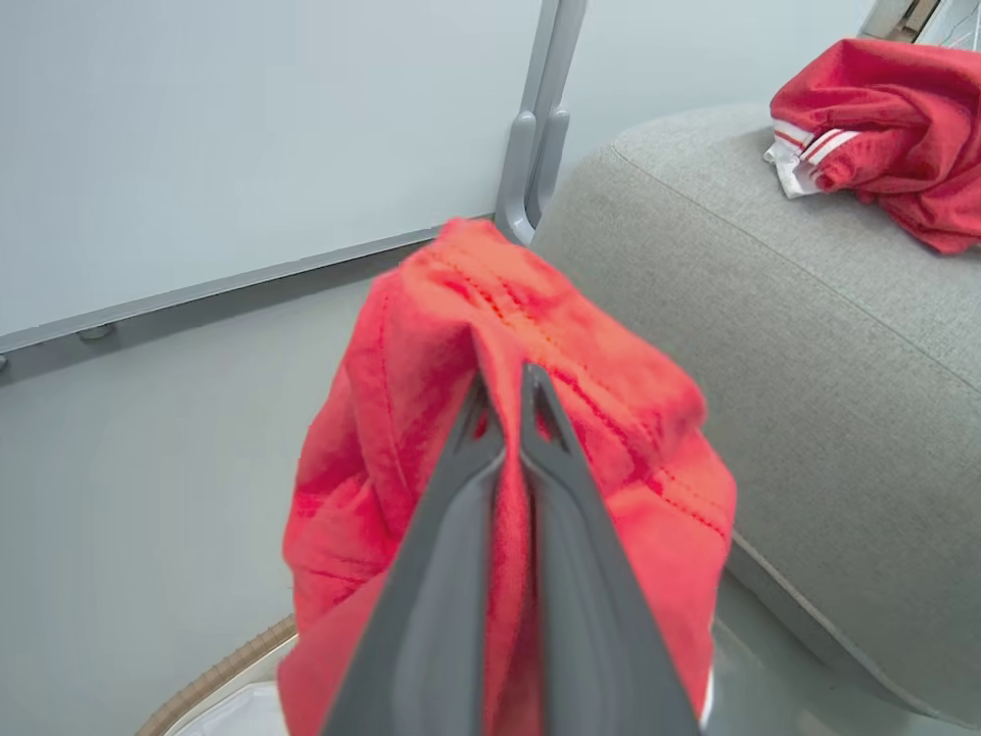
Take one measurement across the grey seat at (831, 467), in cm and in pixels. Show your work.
Real size ≈ 32.5 cm
Edges: (755, 593), (960, 256)
Apparent size = √((960 − 755)² + (593 − 256)²) = 394 px
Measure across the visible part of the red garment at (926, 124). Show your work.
Real size ≈ 12.6 cm
Edges: (912, 233), (937, 47)
Apparent size = √((937 − 912)² + (233 − 47)²) = 188 px
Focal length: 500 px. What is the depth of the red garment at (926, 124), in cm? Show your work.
Depth = focal length × real size ÷ apparent size = 500 × 12.6 ÷ 188 = 33.5 cm
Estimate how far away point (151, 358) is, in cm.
57.2
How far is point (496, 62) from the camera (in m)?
0.624
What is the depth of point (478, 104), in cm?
64.9
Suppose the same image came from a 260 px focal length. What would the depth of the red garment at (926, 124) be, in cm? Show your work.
Depth = focal length × real size ÷ apparent size = 260 × 12.6 ÷ 188 = 17.4 cm
